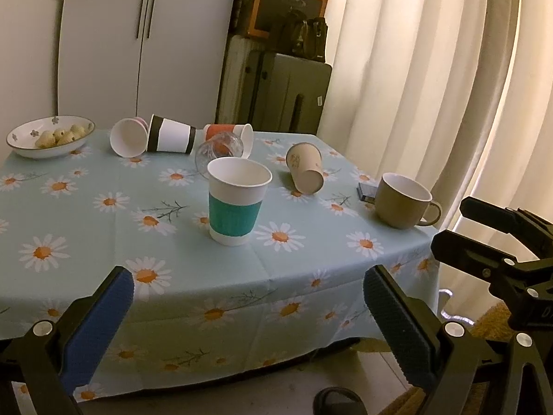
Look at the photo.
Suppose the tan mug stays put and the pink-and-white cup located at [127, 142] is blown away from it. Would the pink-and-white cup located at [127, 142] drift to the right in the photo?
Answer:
No
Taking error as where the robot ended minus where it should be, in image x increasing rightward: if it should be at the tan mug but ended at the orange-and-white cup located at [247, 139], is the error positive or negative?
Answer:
Negative
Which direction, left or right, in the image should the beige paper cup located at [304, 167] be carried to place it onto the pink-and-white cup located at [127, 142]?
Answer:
Left
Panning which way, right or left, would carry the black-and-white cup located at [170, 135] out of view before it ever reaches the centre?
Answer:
Right
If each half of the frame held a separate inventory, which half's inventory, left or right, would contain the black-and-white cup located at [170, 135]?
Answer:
Left
